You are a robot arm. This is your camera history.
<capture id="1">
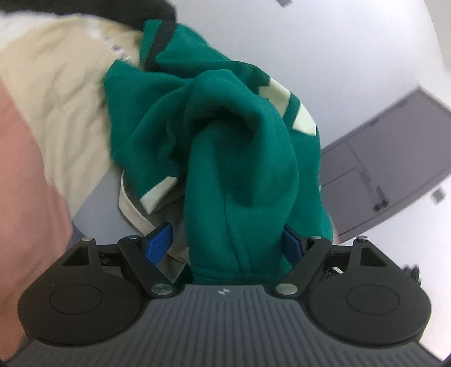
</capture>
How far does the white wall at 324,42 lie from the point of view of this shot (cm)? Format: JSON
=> {"result_cm": 114.7}
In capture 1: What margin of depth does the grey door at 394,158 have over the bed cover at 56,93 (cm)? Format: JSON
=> {"result_cm": 105.1}
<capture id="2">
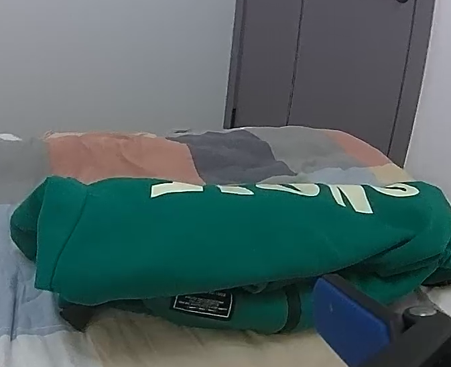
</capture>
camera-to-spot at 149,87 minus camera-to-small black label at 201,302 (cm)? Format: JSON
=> {"result_cm": 138.8}
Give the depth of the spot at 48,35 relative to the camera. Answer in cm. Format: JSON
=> {"result_cm": 158.8}
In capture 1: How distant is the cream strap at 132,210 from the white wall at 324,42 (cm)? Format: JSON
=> {"result_cm": 160.1}
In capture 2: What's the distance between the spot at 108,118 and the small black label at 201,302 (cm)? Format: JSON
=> {"result_cm": 146.2}
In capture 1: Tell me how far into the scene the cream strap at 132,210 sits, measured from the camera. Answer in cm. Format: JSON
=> {"result_cm": 19.9}
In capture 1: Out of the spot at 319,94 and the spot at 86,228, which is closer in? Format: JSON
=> {"result": "spot at 86,228"}
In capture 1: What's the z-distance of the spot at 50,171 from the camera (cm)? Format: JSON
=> {"result_cm": 13.7}
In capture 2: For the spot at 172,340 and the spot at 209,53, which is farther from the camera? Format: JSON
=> {"result": "spot at 209,53"}
